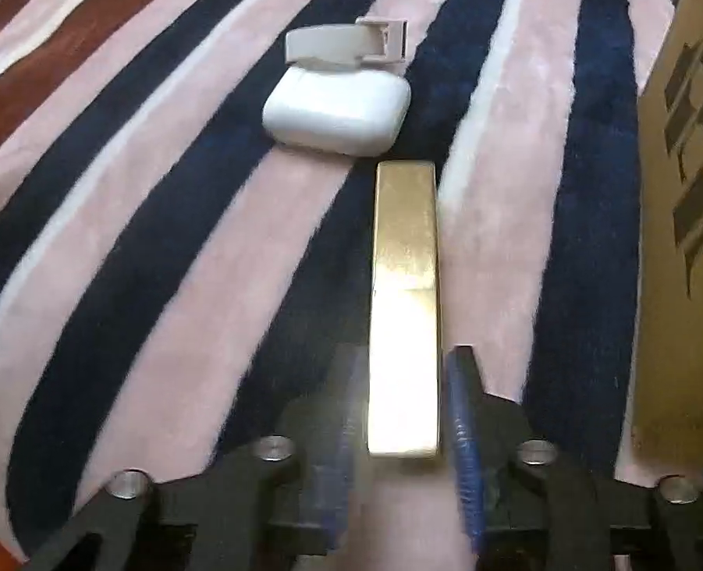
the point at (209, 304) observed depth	144 mm.
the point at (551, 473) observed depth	75 mm.
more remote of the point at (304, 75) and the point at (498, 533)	The point at (304, 75).
